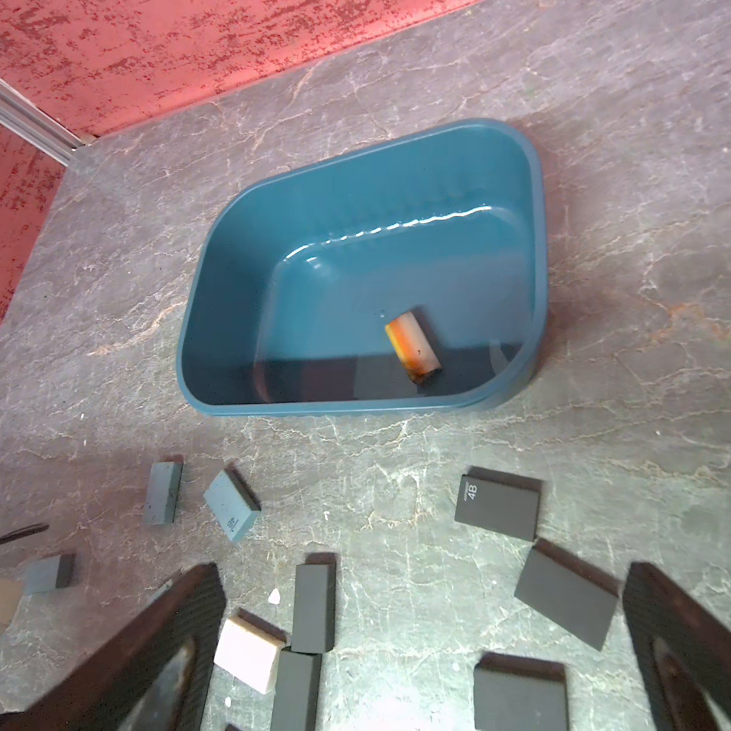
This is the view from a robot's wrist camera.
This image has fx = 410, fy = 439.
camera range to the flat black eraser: 9.0 inches.
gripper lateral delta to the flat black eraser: Right 1.6 inches.
